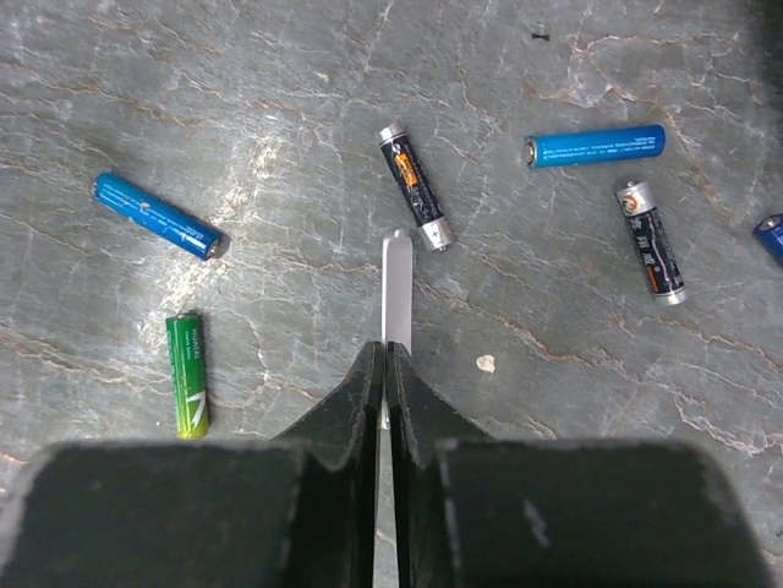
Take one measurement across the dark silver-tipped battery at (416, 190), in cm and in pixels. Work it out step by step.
Actual size ≈ 4.2 cm
Edges: (387, 127), (443, 248)
Size in pixels = sqrt((443 - 387)^2 + (248 - 127)^2) = 133 px
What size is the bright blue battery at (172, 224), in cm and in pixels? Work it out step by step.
Actual size ≈ 4.4 cm
Edges: (95, 182), (218, 249)
Size in pixels = sqrt((218 - 95)^2 + (249 - 182)^2) = 140 px
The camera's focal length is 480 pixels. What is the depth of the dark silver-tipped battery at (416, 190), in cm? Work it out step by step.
Depth = focal length * actual size / size in pixels = 480 * 4.2 / 133 = 15.2 cm
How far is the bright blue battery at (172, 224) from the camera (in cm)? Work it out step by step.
Depth = focal length * actual size / size in pixels = 480 * 4.4 / 140 = 15.1 cm
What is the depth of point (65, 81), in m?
0.158
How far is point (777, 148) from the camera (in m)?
0.160
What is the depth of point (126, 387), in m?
0.172
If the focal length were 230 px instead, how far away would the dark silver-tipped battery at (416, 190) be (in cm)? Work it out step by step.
Depth = focal length * actual size / size in pixels = 230 * 4.2 / 133 = 7.3 cm
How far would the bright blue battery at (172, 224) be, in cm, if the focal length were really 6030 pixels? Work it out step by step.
Depth = focal length * actual size / size in pixels = 6030 * 4.4 / 140 = 189.5 cm
